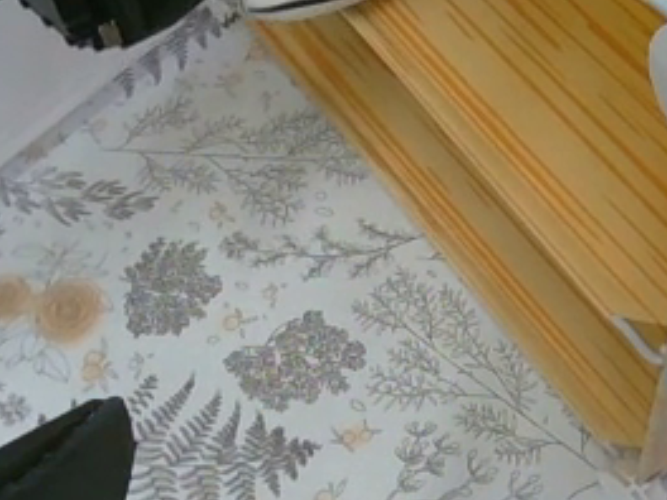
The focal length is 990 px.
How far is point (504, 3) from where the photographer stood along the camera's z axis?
426mm

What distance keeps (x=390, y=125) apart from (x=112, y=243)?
0.175 m

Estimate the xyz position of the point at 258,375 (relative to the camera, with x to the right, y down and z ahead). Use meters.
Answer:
(-0.039, 0.067, 0.529)

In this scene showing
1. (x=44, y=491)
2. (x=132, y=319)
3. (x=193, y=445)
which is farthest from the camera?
(x=132, y=319)

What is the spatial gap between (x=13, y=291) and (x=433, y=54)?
299 mm

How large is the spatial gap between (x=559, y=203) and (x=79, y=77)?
0.345 metres

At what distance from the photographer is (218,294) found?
55.7cm

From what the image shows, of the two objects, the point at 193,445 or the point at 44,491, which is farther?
the point at 193,445

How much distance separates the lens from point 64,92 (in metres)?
0.607

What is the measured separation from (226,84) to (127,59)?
61mm

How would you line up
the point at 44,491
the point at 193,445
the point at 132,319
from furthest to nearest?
the point at 132,319 > the point at 193,445 > the point at 44,491

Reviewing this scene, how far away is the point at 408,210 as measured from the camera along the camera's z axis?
55.3 cm

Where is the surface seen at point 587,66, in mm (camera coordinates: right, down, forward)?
(104, -75, 400)

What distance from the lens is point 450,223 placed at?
21.07 inches

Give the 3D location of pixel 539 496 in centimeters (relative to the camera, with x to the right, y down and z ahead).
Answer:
(10.0, 12.0, 46.9)

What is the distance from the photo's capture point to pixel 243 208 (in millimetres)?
582

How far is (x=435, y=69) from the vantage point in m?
0.413

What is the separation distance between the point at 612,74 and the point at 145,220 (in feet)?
0.985

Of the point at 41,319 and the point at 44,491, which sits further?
the point at 41,319

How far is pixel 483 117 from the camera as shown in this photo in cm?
39.6

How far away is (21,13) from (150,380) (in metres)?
0.208

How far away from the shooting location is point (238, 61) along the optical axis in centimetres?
63.7

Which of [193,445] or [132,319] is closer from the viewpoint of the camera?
[193,445]
